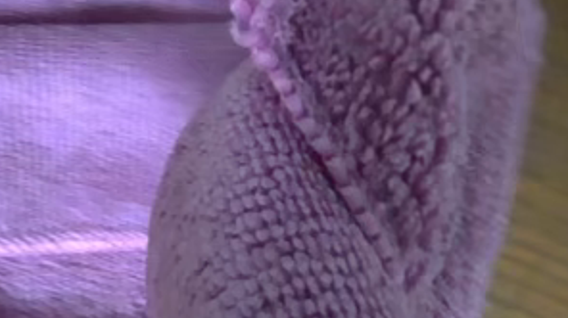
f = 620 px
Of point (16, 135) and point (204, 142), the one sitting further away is point (16, 135).
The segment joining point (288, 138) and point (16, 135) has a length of 8.4 centimetres.
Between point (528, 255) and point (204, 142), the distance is 13.8 centimetres.
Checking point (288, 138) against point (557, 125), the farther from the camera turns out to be point (557, 125).
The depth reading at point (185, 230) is 8.7 centimetres.
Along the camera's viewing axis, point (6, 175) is 14.6 centimetres out.
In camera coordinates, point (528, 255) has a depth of 19.9 centimetres.
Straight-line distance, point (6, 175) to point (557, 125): 15.5 centimetres.
